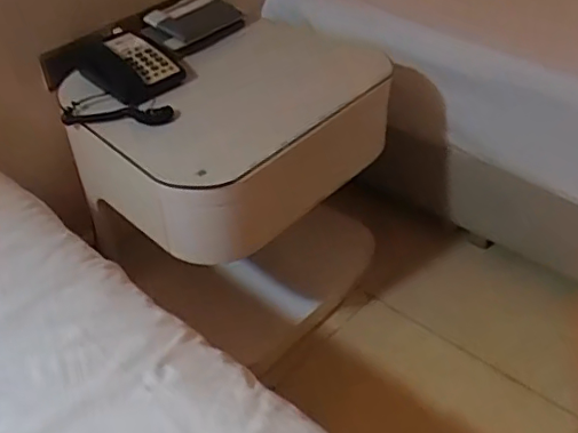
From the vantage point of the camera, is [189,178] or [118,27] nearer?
[189,178]

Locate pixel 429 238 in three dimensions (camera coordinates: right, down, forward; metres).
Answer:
(0.367, 0.057, 1.711)

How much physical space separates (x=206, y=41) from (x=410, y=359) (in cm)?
86.2

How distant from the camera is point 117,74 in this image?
1298 millimetres

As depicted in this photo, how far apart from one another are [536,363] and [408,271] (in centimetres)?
36.9

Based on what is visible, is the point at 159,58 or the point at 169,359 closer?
the point at 169,359

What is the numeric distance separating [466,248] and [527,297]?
0.226 meters

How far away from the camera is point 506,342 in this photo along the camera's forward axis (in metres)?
1.471

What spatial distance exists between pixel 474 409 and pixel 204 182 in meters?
0.786

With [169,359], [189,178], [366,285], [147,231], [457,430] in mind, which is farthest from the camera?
[366,285]

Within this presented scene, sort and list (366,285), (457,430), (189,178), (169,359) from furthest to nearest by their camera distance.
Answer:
(366,285) > (457,430) > (189,178) > (169,359)

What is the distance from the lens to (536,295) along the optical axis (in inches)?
61.11

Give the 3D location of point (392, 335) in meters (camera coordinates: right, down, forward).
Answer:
(0.239, 0.278, 1.516)

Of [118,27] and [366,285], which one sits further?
[366,285]

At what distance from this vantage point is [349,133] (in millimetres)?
1298

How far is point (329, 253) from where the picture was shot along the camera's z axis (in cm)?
154.2

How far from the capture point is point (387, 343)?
1.502 meters

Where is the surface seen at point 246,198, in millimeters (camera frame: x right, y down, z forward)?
(-75, -32, 1114)

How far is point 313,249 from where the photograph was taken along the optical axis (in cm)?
150.5

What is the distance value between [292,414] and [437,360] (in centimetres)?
79.7

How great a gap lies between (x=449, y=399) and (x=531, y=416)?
16.3 centimetres

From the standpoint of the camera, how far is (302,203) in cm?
126.8

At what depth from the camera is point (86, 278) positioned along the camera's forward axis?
35.75 inches
